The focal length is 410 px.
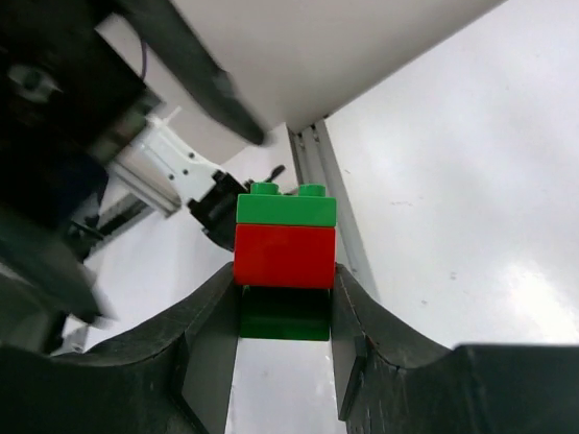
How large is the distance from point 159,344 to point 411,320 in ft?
1.257

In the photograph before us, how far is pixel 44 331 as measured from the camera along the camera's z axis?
1920 millimetres

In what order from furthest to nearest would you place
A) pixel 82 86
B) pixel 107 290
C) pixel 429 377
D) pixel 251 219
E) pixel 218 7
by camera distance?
1. pixel 107 290
2. pixel 218 7
3. pixel 82 86
4. pixel 251 219
5. pixel 429 377

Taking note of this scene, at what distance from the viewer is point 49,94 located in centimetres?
18.2

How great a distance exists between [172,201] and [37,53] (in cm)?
69.3

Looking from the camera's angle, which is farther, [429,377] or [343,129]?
[343,129]

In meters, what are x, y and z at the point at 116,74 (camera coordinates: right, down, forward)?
(-0.081, -0.067, 0.194)

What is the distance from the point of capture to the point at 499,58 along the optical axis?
0.550 m

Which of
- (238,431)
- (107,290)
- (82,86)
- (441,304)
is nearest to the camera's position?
(82,86)

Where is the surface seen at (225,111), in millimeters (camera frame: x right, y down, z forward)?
(-24, -40, 154)

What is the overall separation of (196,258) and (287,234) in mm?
616

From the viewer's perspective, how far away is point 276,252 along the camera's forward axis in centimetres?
12.7

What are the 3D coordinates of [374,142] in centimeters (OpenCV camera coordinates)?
(12.7, -11.2, 61.3)

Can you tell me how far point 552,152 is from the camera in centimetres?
42.6

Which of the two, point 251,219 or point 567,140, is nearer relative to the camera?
point 251,219

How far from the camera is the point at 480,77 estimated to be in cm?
55.3

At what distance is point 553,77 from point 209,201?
0.439 meters

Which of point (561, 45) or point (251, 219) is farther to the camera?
point (561, 45)

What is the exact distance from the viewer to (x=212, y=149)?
817mm

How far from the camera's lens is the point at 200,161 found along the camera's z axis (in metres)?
0.496

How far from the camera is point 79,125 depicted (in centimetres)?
19.2

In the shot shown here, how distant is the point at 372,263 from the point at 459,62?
339 mm

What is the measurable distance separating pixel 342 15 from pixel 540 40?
0.971 feet
